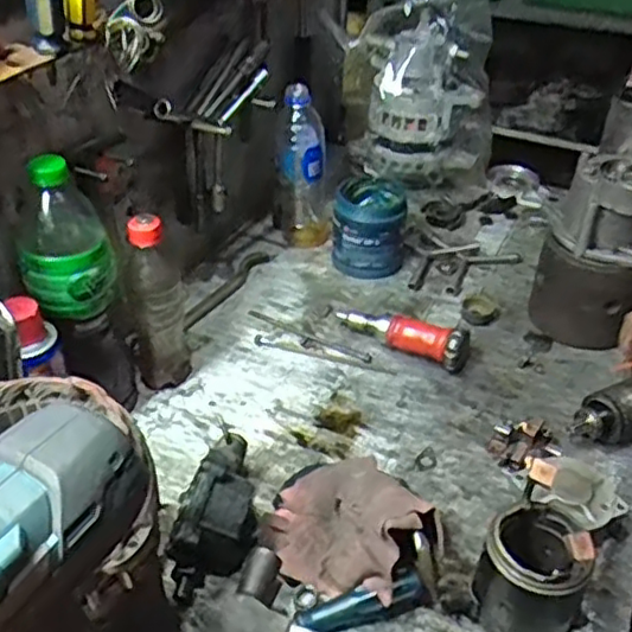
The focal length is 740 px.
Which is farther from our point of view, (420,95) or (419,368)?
(420,95)

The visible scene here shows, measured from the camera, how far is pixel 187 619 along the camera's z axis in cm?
59.1

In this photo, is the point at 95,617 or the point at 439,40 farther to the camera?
the point at 439,40

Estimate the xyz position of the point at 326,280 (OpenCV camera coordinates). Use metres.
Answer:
(0.014, -0.046, 0.968)

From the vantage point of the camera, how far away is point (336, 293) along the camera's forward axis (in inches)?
37.08

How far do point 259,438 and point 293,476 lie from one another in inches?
2.43

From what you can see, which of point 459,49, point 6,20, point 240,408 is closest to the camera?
point 6,20

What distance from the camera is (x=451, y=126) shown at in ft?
3.57

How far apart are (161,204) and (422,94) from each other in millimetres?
427

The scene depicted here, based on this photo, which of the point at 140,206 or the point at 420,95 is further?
the point at 420,95

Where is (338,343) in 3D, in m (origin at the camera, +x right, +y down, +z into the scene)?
(0.026, 0.032, 0.864)

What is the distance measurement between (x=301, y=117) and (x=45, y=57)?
1.272 feet

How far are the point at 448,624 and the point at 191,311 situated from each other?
18.35 inches

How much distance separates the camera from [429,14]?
1039 mm

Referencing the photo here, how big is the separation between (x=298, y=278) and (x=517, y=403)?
1.086 feet

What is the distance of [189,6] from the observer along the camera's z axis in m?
0.78

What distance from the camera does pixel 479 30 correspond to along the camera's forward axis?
104.5cm

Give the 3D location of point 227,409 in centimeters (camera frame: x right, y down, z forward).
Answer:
(-9.3, 9.8, 77.9)

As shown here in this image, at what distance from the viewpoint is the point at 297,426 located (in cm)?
76.3

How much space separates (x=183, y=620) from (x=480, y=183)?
2.677 ft

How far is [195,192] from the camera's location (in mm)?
875

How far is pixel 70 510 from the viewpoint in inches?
10.90

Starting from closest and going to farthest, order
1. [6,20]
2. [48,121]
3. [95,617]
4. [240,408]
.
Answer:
[95,617]
[6,20]
[48,121]
[240,408]
